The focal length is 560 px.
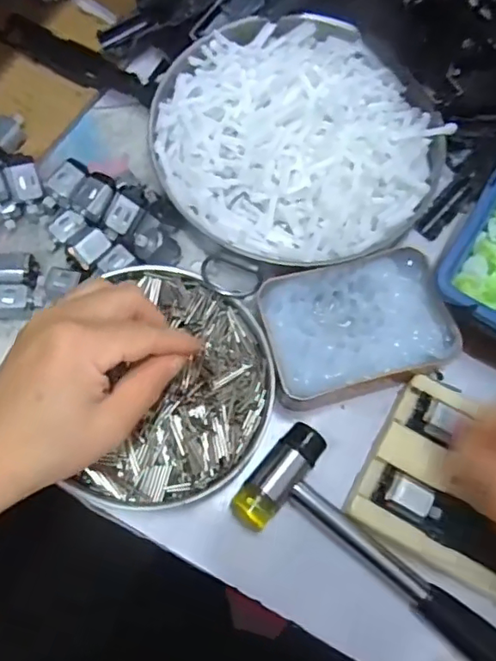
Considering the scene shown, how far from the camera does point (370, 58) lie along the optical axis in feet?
1.243

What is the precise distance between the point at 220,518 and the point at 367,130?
248 mm

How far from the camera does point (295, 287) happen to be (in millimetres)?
332

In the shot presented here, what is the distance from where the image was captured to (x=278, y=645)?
0.418m

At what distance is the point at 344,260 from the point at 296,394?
0.085 meters

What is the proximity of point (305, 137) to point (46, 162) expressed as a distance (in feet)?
0.547

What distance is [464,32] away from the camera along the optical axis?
0.379 m

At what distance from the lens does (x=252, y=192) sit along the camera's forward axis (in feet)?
1.183

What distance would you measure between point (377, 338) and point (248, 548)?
0.461 feet

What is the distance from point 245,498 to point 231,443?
3.0cm

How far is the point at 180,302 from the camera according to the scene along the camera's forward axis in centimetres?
32.7

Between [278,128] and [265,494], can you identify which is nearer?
[265,494]

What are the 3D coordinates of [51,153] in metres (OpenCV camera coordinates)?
(-0.129, -0.115, 0.372)

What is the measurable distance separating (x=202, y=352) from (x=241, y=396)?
0.034 meters

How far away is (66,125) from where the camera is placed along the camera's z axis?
1.254 ft

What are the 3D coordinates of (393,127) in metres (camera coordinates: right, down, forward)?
(0.089, -0.123, 0.356)

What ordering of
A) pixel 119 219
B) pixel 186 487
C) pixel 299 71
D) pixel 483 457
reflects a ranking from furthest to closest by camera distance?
pixel 299 71 → pixel 119 219 → pixel 186 487 → pixel 483 457

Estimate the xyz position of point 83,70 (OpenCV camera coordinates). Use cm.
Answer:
(-11.2, -17.7, 39.3)

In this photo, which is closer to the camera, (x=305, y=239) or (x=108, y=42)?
(x=305, y=239)

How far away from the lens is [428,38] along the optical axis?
382 millimetres

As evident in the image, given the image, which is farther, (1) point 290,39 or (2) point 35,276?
(1) point 290,39

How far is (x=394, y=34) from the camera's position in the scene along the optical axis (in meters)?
0.382

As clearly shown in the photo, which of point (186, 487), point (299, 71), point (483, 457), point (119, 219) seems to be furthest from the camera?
point (299, 71)
